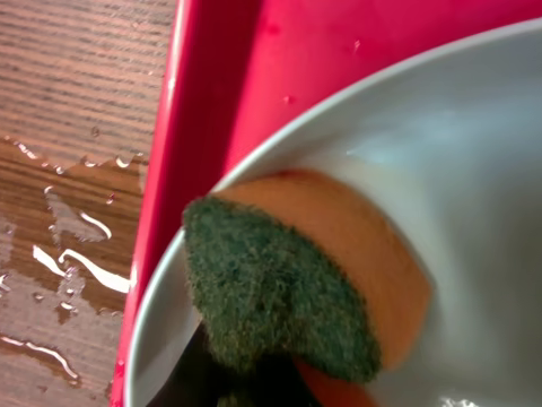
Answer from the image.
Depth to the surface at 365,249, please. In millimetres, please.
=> 82 millimetres.
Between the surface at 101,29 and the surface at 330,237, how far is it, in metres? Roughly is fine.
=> 0.08 metres.
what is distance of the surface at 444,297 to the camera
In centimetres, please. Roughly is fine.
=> 9 centimetres.
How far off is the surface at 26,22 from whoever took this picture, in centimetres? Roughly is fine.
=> 9 centimetres.
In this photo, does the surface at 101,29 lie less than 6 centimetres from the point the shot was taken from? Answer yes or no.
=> No.
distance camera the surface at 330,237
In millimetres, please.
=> 77 millimetres.
